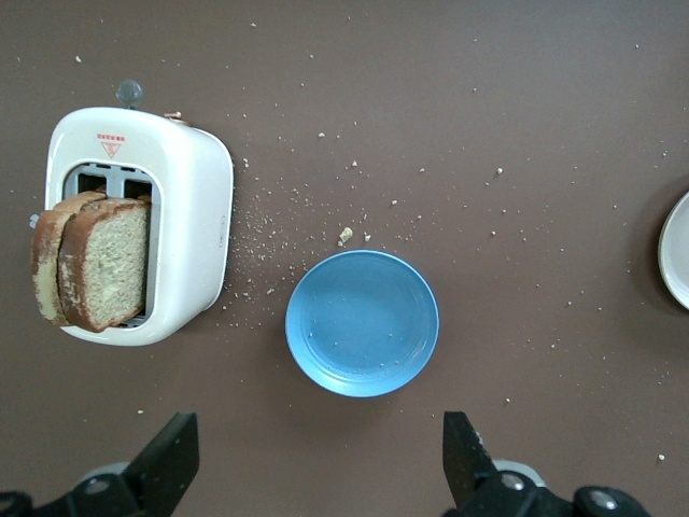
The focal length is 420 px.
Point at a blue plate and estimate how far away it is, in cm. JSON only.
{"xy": [362, 325], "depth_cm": 56.0}
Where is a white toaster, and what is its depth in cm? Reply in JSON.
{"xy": [137, 153], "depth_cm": 36.7}
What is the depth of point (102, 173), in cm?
37.3
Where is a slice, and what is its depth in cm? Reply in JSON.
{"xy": [103, 250], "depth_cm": 33.3}
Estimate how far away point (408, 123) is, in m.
0.521
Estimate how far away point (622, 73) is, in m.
0.514
